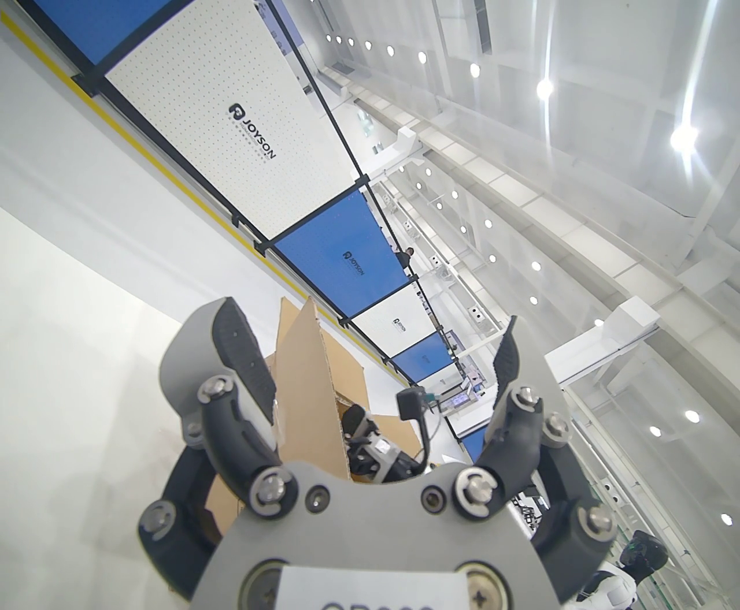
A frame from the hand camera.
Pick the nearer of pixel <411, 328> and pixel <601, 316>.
Pretty sure it's pixel <411, 328>.

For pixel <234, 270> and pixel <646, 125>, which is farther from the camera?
Pixel <646, 125>, by depth.

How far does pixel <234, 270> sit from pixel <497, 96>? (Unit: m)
Looks like 9.3m.

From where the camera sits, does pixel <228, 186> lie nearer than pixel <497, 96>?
yes

